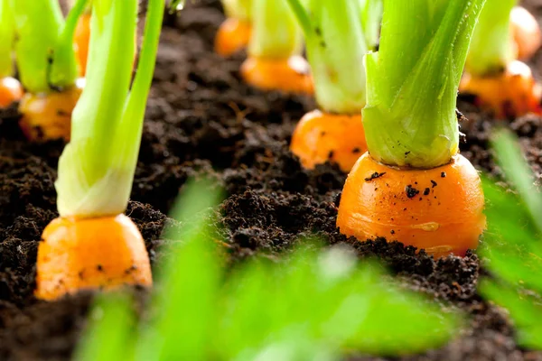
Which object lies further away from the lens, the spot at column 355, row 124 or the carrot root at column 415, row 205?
spot at column 355, row 124
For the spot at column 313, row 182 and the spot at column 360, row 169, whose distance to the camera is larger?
spot at column 313, row 182
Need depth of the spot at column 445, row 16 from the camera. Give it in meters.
0.308
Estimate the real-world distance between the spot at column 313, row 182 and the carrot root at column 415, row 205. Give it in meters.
0.064
